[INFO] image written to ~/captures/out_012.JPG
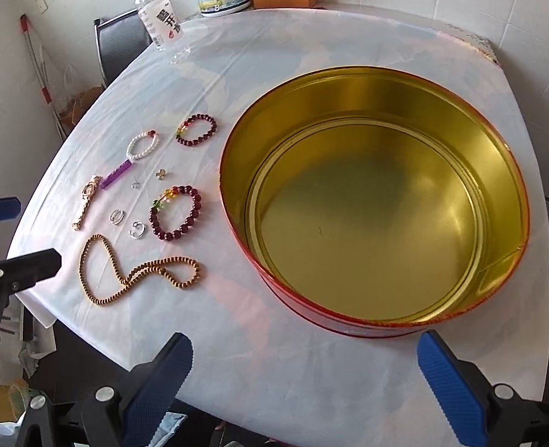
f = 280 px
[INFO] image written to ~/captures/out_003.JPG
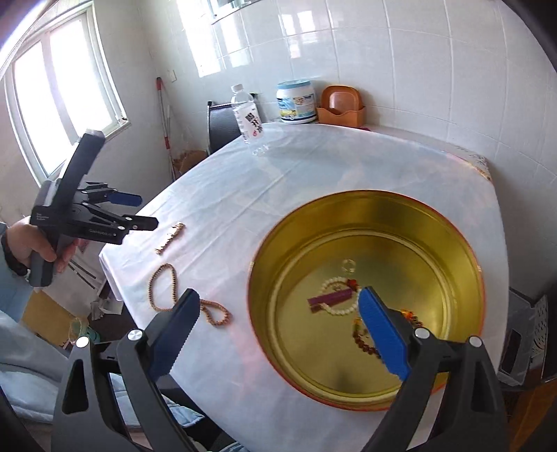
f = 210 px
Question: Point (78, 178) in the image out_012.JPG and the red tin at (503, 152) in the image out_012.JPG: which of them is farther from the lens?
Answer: point (78, 178) in the image out_012.JPG

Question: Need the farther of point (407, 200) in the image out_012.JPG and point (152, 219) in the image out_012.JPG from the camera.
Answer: point (152, 219) in the image out_012.JPG

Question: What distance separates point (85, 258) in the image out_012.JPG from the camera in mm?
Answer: 310 millimetres

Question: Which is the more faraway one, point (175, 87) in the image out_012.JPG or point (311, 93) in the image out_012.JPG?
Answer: point (175, 87) in the image out_012.JPG

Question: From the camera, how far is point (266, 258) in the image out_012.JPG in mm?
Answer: 261 millimetres

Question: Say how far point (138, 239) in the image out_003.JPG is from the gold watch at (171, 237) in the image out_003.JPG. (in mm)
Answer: 122 millimetres

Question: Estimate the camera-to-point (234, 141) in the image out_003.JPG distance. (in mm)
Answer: 732 millimetres

